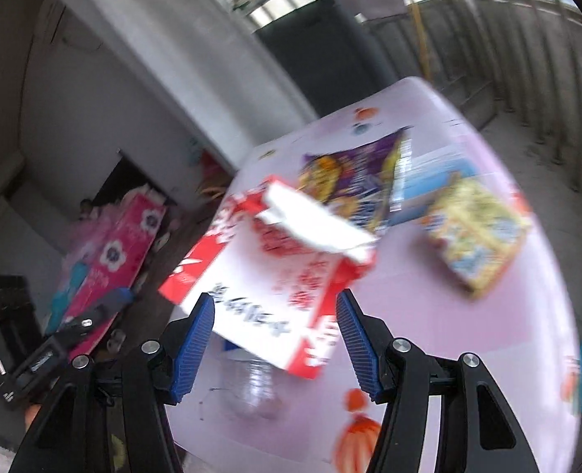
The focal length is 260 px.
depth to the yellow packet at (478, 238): 7.1 in
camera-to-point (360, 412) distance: 7.2 in
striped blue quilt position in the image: no striped blue quilt in this image
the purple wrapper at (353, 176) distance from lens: 12.9 in
